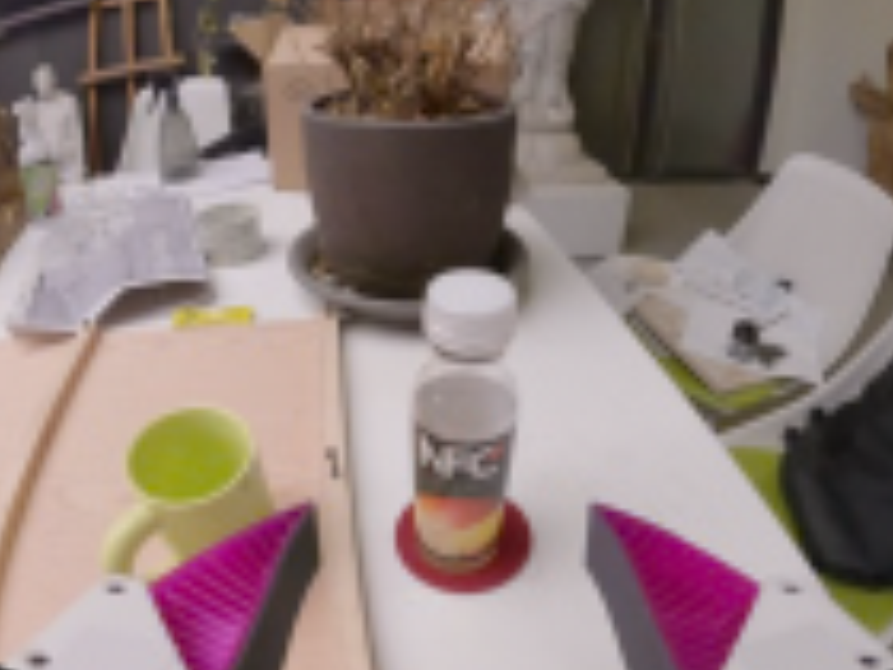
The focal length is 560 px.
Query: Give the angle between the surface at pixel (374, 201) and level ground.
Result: Roughly 84°.
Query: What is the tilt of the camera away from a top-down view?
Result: Roughly 56°.
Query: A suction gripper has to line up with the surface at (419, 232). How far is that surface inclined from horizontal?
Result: Roughly 85°.
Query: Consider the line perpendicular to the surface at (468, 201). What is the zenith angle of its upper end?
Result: Roughly 85°.
